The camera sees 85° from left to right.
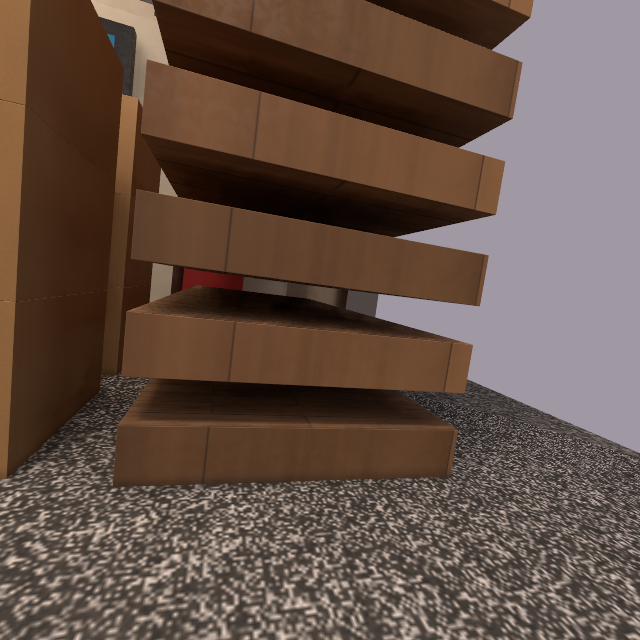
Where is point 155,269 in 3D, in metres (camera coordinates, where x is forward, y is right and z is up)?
(3.643, -1.736, 0.533)

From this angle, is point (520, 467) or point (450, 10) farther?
point (520, 467)

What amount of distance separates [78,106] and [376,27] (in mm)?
917

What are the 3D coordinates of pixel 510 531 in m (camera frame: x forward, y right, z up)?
(0.947, 0.523, -0.580)

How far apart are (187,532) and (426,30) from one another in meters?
1.456

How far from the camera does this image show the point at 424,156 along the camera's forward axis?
1.029 m

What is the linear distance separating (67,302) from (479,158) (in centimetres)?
140.0

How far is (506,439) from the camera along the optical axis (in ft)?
5.344

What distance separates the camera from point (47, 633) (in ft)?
1.777

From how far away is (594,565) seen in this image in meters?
0.857

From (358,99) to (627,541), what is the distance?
152.6 centimetres

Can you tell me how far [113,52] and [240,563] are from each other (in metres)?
1.730

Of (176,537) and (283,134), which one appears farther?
(283,134)

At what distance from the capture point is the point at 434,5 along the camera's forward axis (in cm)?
106.8

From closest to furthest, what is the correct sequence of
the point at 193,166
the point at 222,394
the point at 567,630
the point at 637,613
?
the point at 567,630, the point at 637,613, the point at 193,166, the point at 222,394

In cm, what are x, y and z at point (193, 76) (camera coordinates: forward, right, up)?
(84.2, -30.9, 59.4)

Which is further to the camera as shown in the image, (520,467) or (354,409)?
(520,467)

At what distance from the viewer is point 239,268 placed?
0.927m

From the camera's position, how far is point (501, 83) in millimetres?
1067

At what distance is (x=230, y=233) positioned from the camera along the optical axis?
910mm

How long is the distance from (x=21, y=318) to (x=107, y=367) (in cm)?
99.4

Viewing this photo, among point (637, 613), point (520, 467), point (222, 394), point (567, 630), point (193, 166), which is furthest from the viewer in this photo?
point (520, 467)

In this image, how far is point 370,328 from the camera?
1249 mm
